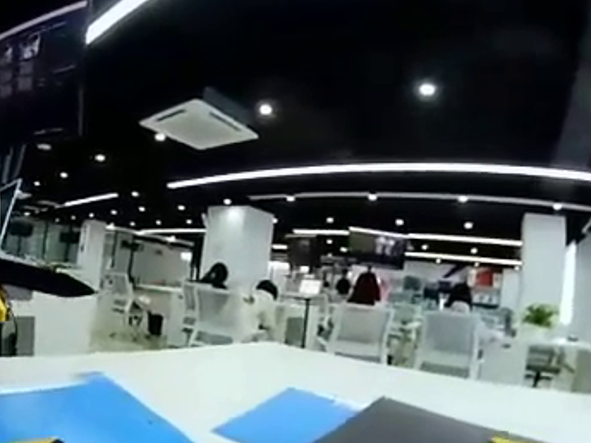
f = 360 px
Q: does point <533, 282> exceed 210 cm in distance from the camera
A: Yes.
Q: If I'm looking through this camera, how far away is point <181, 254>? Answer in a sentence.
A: Along the camera's viewing axis, point <181, 254> is 546 cm out.
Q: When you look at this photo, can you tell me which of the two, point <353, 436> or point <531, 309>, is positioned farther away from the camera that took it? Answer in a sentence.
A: Of point <353, 436> and point <531, 309>, the more remote from the camera is point <531, 309>.
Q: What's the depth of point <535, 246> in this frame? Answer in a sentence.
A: The range from the camera to point <535, 246> is 496 cm.
